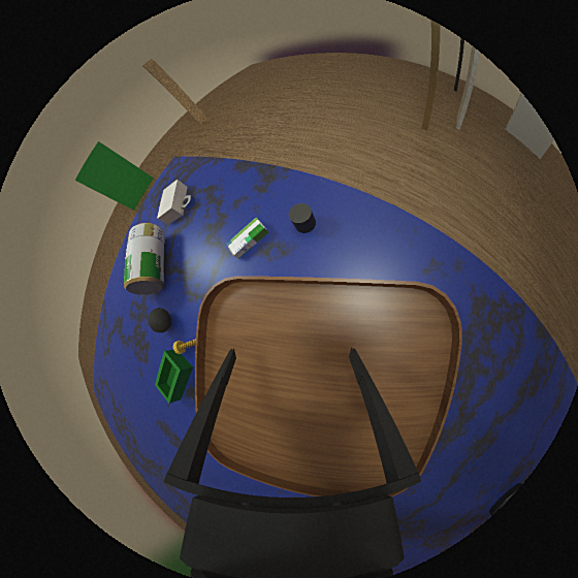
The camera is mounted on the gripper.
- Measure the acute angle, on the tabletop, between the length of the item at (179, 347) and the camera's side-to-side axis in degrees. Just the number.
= 18
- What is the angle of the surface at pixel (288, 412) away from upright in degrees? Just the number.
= 90
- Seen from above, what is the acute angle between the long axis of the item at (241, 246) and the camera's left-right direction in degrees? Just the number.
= 36
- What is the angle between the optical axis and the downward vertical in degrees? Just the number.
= 20
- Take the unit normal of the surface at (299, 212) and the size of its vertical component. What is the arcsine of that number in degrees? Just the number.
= 90
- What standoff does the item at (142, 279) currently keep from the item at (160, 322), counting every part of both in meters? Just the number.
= 0.037
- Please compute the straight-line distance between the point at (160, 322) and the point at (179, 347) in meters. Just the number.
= 0.046
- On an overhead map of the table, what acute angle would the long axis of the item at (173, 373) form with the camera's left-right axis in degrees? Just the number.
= 60
